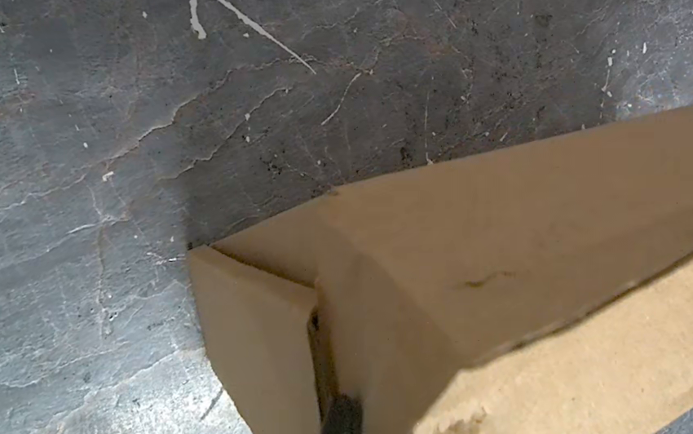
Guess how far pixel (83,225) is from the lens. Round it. 23 centimetres
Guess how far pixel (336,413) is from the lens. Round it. 9 centimetres
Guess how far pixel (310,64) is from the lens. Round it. 26 centimetres
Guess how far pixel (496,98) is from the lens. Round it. 31 centimetres
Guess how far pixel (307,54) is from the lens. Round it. 26 centimetres
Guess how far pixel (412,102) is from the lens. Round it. 29 centimetres
